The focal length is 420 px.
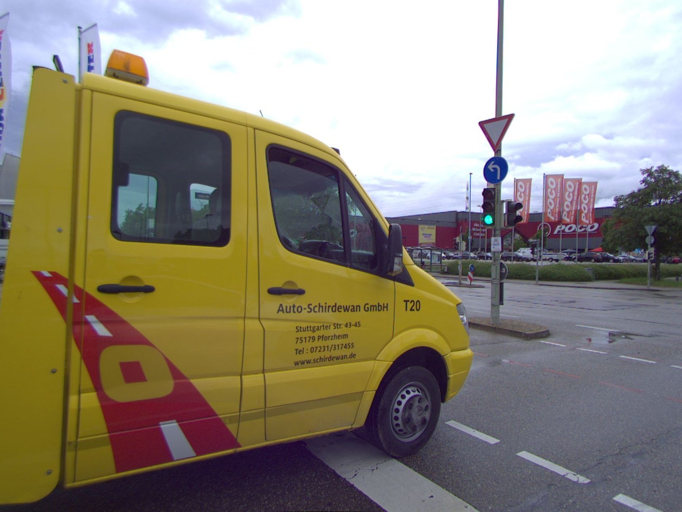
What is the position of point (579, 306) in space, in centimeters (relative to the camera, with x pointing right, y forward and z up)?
(833, 1498, -171)

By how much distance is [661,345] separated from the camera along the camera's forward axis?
8246 mm

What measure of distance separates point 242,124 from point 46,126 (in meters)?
0.98

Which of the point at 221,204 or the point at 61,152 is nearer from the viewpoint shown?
the point at 61,152

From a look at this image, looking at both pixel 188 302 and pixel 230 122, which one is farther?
pixel 230 122

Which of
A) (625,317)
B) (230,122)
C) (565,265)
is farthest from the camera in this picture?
(565,265)

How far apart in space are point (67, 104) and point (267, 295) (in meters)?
1.34

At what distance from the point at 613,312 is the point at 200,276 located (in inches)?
588

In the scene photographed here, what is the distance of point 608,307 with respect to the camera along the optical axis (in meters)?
14.8

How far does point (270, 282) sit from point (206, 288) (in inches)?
14.9

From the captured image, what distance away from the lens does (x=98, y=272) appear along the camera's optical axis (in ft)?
6.37

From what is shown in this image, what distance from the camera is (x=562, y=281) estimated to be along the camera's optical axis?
1321 inches

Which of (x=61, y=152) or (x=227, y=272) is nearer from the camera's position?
(x=61, y=152)

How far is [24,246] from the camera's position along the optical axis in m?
1.82

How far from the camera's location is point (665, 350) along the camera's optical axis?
25.5ft

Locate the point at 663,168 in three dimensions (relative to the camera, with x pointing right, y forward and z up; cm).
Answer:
(2718, 3643, 711)

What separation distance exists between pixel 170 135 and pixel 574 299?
62.4ft

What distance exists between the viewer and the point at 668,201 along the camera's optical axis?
34.5 meters

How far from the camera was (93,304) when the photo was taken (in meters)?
1.95

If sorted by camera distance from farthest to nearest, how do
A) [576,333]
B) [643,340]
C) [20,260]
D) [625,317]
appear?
[625,317] → [576,333] → [643,340] → [20,260]

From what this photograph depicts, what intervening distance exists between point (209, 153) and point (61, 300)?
1011 millimetres

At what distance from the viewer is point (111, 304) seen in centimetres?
196

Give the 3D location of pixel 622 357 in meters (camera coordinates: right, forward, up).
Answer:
(4.68, 7.12, -1.63)
